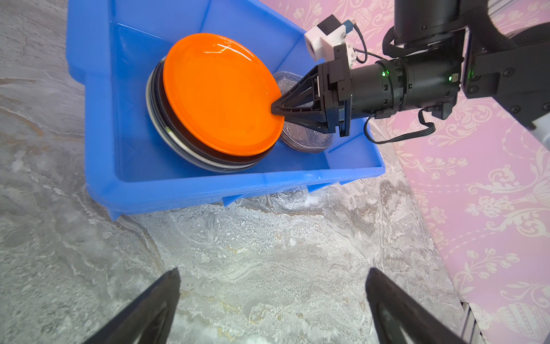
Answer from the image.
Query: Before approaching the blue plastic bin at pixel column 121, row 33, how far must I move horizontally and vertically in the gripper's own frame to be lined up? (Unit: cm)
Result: left by 18.0, up by 11.9
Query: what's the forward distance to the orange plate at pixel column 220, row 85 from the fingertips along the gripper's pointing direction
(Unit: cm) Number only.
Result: 19.2
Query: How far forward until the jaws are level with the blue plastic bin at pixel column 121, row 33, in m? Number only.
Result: 0.210
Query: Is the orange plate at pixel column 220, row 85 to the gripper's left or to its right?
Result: left
